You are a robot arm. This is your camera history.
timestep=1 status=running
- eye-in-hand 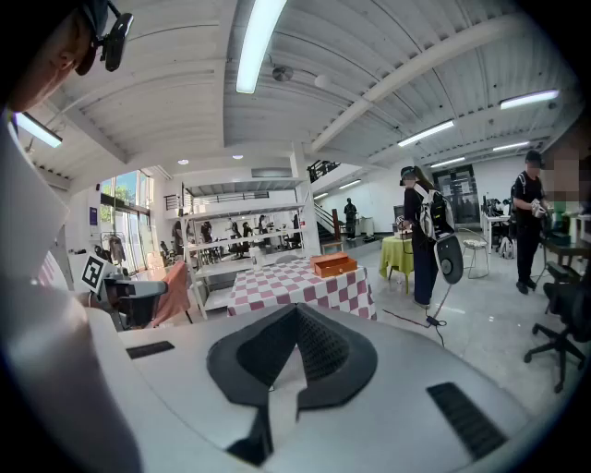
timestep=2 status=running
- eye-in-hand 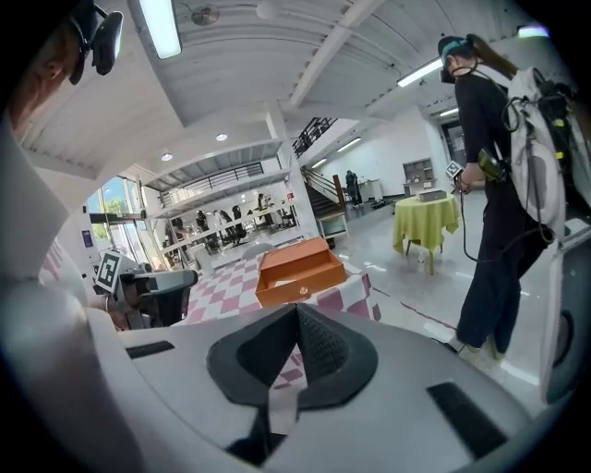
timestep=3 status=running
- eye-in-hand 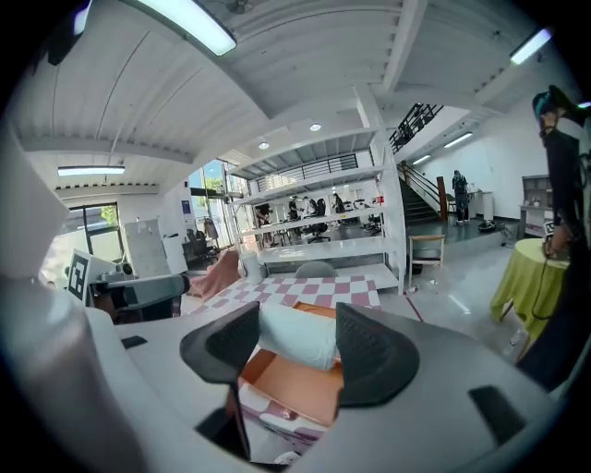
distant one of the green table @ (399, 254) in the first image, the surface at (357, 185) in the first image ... The surface at (357, 185) in the first image.
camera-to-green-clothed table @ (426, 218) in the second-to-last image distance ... 0.93m.
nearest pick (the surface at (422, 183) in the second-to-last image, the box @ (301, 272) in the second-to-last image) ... The box @ (301, 272) in the second-to-last image.
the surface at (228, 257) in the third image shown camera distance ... 1.68m.
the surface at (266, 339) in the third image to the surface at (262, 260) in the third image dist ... 1.82m.
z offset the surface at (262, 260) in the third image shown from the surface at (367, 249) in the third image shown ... 0.38m.
